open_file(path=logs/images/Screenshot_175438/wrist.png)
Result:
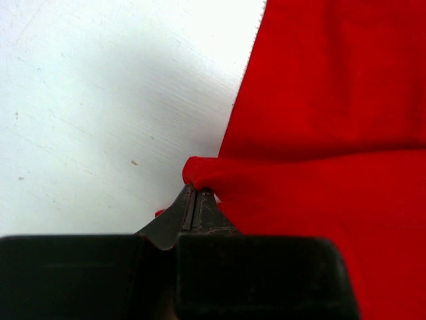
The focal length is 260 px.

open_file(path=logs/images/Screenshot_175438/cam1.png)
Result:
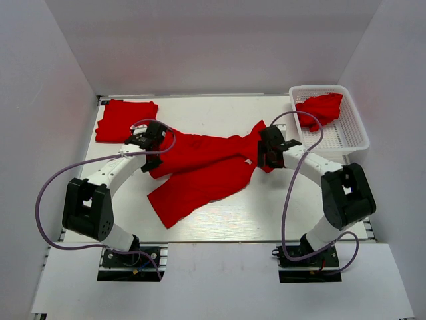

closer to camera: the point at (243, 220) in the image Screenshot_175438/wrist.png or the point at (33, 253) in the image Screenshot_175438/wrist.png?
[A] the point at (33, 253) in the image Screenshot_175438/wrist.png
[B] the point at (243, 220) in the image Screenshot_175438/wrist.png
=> A
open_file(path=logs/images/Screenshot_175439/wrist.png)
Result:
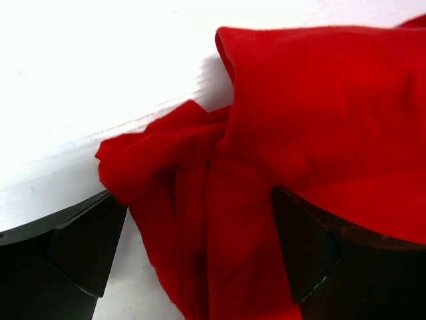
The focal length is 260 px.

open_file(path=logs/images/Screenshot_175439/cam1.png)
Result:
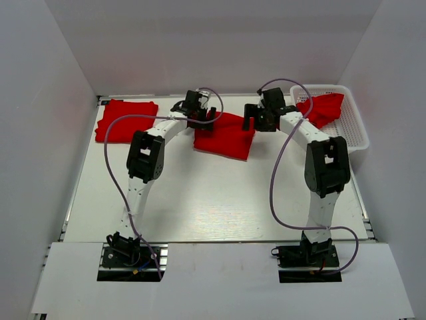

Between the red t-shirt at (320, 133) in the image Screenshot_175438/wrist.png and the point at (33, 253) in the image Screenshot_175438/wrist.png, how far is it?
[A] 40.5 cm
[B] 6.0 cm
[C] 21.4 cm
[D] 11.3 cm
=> C
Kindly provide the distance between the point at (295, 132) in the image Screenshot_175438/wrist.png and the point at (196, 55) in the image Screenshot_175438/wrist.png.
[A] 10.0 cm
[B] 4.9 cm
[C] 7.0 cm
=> A
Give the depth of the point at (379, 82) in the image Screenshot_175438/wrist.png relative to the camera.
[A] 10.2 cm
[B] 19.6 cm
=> B
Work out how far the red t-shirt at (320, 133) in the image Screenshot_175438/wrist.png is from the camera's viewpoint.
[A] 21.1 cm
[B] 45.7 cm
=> A
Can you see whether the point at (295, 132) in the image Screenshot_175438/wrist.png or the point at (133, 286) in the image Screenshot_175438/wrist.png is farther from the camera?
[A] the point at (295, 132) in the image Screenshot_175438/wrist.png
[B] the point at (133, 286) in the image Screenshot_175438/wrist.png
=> A
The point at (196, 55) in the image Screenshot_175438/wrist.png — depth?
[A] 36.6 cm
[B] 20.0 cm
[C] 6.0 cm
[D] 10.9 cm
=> B
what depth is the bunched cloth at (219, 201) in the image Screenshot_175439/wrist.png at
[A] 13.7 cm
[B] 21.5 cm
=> A
